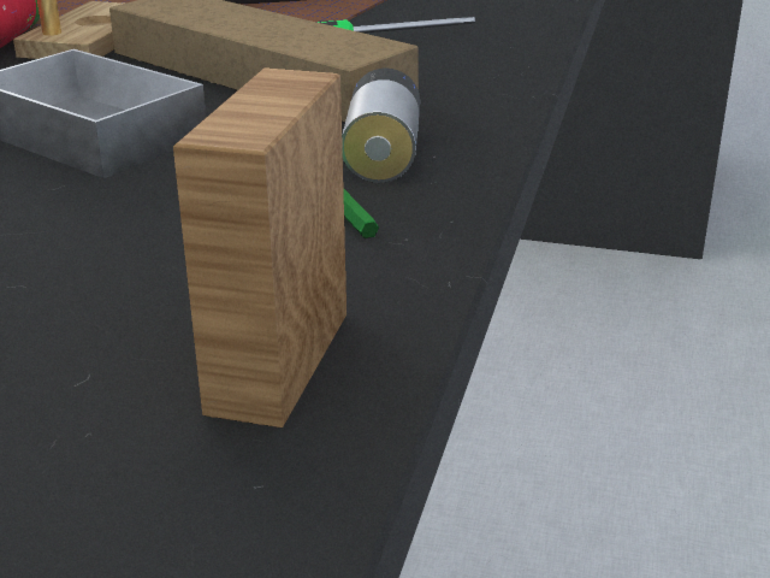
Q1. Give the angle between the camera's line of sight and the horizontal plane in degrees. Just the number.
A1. 29

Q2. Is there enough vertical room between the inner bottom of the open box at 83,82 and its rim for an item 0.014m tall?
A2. yes

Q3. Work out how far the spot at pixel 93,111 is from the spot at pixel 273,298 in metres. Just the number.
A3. 0.298

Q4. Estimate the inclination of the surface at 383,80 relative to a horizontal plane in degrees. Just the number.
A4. 1

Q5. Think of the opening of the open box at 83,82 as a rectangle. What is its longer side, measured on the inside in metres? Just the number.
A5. 0.094

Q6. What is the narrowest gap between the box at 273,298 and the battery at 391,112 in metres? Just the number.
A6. 0.111

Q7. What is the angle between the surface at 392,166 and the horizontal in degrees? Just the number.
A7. 90

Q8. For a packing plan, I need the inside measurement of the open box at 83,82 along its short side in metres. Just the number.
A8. 0.061

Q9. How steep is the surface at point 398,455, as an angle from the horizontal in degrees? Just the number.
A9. 0

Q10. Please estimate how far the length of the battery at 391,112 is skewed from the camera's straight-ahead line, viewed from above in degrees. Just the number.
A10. 4

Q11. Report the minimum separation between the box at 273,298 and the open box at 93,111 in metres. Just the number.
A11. 0.145

